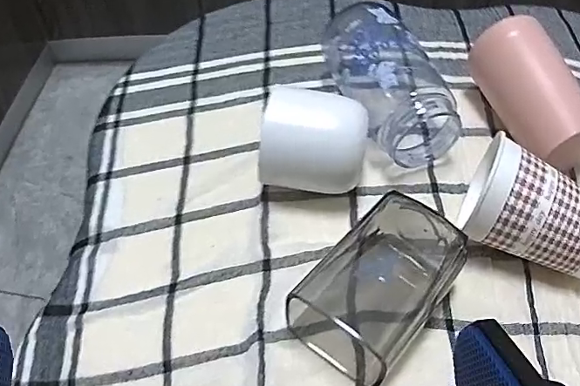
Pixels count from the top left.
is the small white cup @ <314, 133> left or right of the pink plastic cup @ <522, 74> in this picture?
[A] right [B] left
[B] left
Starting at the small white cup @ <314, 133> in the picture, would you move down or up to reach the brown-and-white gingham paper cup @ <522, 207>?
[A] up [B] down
[B] down
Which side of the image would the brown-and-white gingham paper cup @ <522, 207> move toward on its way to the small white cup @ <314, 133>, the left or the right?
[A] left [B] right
[A] left
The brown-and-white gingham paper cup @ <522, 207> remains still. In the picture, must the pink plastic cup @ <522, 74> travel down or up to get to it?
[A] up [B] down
[B] down
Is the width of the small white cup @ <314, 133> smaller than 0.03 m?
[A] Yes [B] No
[B] No
